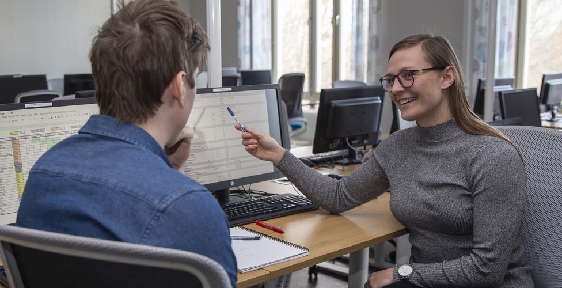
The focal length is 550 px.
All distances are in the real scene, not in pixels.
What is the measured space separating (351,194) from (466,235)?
0.41 m

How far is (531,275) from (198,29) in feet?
4.08

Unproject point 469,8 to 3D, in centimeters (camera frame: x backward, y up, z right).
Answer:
(-512, 126, 175)

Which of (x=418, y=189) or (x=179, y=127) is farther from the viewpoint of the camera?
(x=418, y=189)

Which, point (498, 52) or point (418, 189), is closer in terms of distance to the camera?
point (418, 189)

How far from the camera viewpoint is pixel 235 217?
1.74m

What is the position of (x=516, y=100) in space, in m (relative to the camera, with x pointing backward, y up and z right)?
(-3.61, 0.29, 1.55)

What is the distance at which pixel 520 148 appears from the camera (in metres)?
1.71

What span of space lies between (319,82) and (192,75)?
19.7 feet

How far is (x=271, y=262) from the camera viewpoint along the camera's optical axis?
1390 millimetres

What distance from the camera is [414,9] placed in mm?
5645

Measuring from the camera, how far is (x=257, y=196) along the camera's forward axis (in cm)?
213

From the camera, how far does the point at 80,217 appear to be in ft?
2.67

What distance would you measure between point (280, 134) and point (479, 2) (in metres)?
3.71

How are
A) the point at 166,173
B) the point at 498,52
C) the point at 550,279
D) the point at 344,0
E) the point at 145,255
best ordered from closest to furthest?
the point at 145,255
the point at 166,173
the point at 550,279
the point at 498,52
the point at 344,0

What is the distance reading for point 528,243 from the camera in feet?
5.39

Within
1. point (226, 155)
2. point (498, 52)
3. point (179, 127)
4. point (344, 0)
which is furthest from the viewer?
point (344, 0)

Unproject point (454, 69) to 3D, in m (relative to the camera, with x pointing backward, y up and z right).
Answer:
(-1.62, 0.22, 0.51)

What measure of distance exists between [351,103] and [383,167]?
1068mm

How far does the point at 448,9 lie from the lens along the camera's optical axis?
534 centimetres

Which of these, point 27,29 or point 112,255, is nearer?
point 112,255

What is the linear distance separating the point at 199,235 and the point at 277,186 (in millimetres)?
1535

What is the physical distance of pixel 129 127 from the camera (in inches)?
35.9
